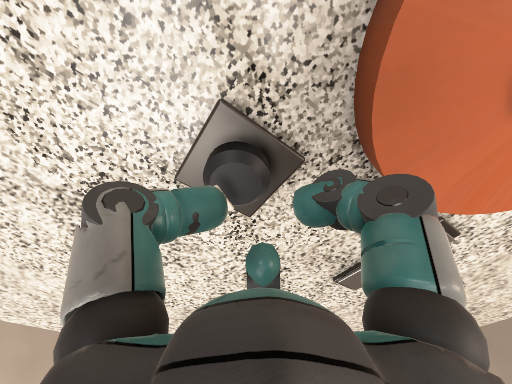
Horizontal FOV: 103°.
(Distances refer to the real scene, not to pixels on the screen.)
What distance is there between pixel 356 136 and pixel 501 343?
1.916 metres

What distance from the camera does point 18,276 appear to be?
341 mm

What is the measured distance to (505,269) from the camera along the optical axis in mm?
336

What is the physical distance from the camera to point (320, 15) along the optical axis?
0.144 metres

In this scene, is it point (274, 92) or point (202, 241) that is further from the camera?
point (202, 241)

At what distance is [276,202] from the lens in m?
0.247

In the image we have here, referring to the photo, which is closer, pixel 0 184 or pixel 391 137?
pixel 391 137

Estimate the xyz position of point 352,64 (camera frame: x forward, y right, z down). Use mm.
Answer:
(162, 76, -100)

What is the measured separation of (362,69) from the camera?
155 millimetres

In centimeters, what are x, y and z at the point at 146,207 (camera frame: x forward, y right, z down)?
(7.5, -4.0, 0.6)

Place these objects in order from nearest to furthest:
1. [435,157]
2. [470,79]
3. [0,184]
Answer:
[470,79] → [435,157] → [0,184]

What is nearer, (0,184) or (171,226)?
(171,226)

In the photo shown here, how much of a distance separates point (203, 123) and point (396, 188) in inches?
6.46

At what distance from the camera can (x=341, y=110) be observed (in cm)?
18.3

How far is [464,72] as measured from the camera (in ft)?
0.442

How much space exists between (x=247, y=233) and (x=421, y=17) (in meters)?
0.249

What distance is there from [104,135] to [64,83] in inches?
1.82

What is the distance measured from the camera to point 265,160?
194 millimetres

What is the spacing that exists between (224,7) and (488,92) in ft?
0.626

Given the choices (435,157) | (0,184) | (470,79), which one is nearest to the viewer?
(470,79)

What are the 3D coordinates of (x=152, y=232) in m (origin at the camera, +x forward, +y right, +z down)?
(0.076, -0.038, 0.015)

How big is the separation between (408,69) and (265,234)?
8.65 inches

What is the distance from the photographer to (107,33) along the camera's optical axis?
0.489 ft
